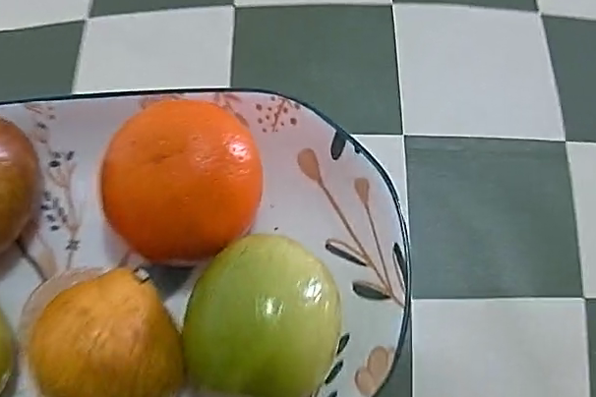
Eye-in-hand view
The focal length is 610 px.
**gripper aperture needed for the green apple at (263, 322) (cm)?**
5.1 cm.

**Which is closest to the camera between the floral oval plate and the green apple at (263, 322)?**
The green apple.

